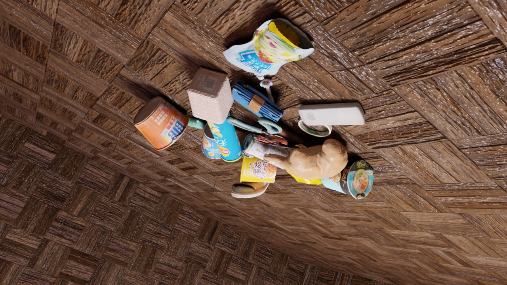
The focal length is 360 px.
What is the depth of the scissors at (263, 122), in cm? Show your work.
Opposite edges: (226, 119), (282, 128)
True span parallel to the image plane: about 14.6 cm
Span in pixels = sqrt((282 - 226)^2 + (128 - 119)^2) = 57 px
Depth = focal length * true span / span in pixels = 360 * 14.6 / 57 = 92.2 cm
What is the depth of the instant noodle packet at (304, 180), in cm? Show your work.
Opposite edges: (288, 173), (321, 181)
True span parallel to the image plane: about 11.4 cm
Span in pixels = sqrt((321 - 288)^2 + (181 - 173)^2) = 34 px
Depth = focal length * true span / span in pixels = 360 * 11.4 / 34 = 120.7 cm
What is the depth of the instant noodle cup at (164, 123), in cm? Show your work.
Opposite edges: (143, 105), (177, 139)
True span parallel to the image plane: about 15.2 cm
Span in pixels = sqrt((177 - 143)^2 + (139 - 105)^2) = 48 px
Depth = focal length * true span / span in pixels = 360 * 15.2 / 48 = 114.0 cm
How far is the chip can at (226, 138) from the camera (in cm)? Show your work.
Opposite edges: (207, 121), (238, 160)
True span parallel to the image plane: about 14.2 cm
Span in pixels = sqrt((238 - 207)^2 + (160 - 121)^2) = 50 px
Depth = focal length * true span / span in pixels = 360 * 14.2 / 50 = 102.2 cm
